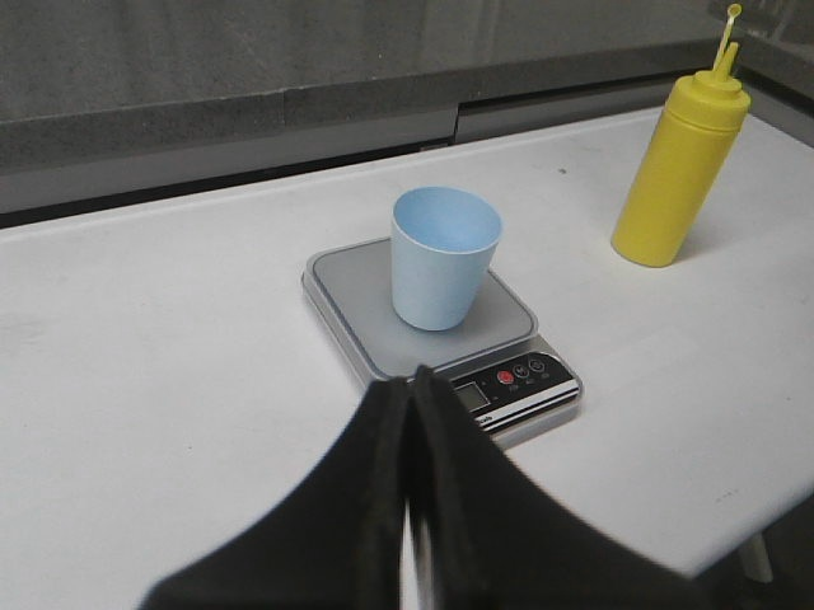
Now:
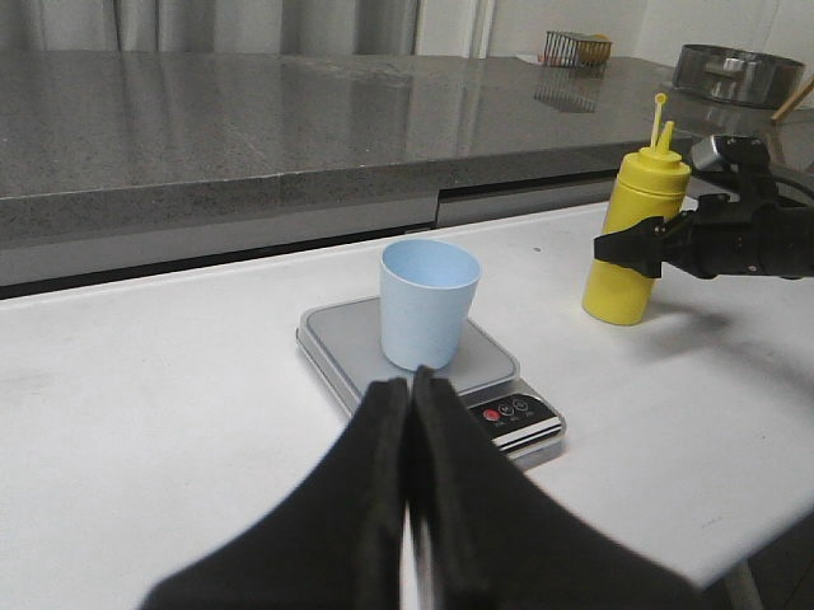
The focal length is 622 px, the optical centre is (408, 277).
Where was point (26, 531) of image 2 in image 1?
[26, 503]
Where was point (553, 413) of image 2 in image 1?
[571, 375]
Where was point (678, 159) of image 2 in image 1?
[738, 87]
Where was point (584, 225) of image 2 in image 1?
[617, 141]
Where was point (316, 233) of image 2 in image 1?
[323, 152]
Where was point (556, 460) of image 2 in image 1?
[571, 424]
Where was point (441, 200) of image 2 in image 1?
[461, 112]
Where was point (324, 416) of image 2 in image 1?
[331, 372]
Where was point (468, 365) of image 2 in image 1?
[484, 321]
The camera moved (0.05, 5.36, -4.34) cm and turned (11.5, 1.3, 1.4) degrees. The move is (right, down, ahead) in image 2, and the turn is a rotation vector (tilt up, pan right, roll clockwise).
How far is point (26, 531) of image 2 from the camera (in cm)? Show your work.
Match in image 1: (26, 503)
Lens distortion: small
With the camera's turn undone = (26, 503) rotated by (-11.5, -1.3, -1.4) degrees = (-27, 674)
Shift in y = 674 − 531 = 143 px
Pixels from centre = 674 − 277 = 397 px
Depth = (focal length × move down − pixels from centre × move ahead) ÷ shift = (622 × 5.36 − 397 × (-4.34)) ÷ 143 = (3333.92 − (-1722.98)) ÷ 143 = 5056.9 ÷ 143 = 35.4 cm
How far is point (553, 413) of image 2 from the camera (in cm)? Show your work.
Match in image 1: (571, 375)
Lens distortion: small
With the camera's turn undone = (571, 375) rotated by (-11.5, -1.3, -1.4) degrees = (568, 504)
Shift in y = 504 − 413 = 91 px
Pixels from centre = 504 − 277 = 227 px
Depth = (focal length × move down − pixels from centre × move ahead) ÷ shift = (622 × 5.36 − 227 × (-4.34)) ÷ 91 = (3333.92 − (-985.18)) ÷ 91 = 4319.1 ÷ 91 = 47.5 cm
